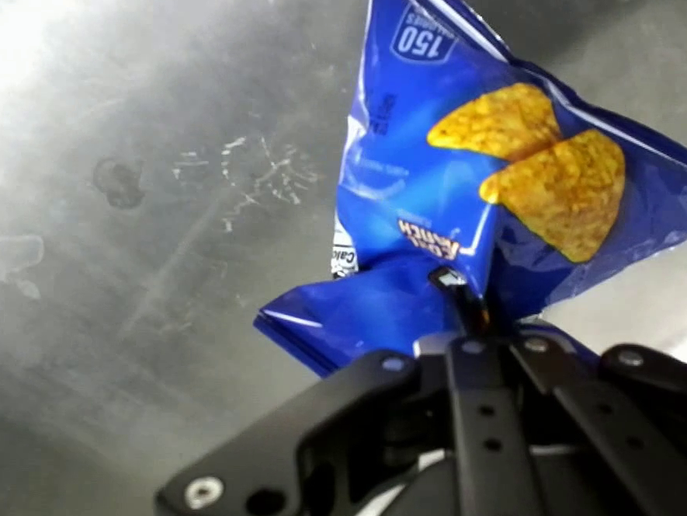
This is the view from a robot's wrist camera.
Which is farther out, the bag seen at (464, 204) or point (208, 242)? Answer: Point (208, 242).
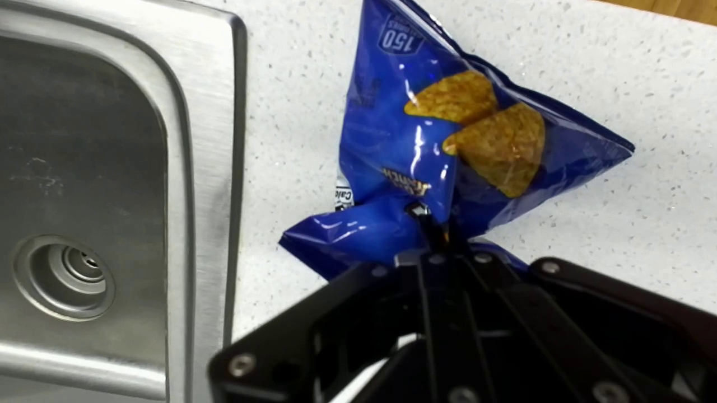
Which is farther out, the steel sink seen at (91, 180) or the white worktop seen at (281, 102)? Answer: The steel sink.
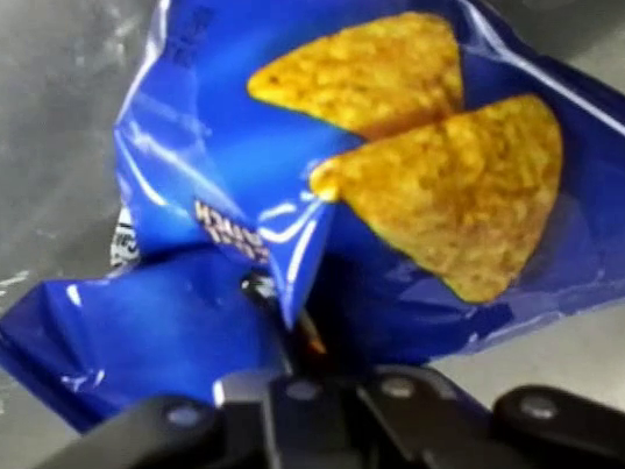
Which is farther out, point (15, 102) or the crumpled blue chip bag seen at (234, 119)? Answer: Point (15, 102).
